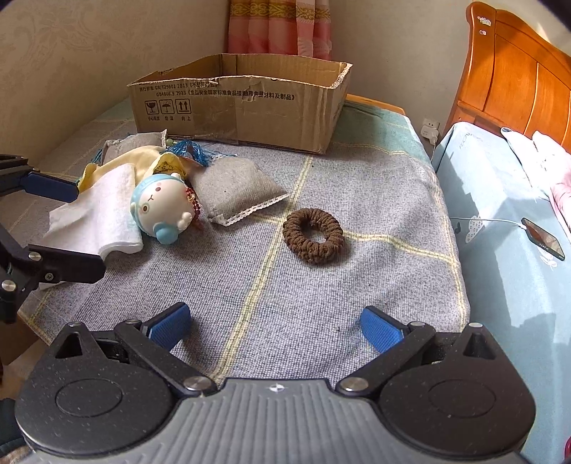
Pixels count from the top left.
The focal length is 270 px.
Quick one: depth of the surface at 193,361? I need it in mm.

around 131 mm

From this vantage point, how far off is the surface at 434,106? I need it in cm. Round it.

around 97 cm

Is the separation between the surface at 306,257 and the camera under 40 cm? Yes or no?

yes

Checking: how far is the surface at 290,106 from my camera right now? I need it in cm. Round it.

around 23 cm

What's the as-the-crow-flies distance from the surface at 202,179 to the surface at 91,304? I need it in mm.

around 136 mm

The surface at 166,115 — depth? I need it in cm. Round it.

around 27 cm

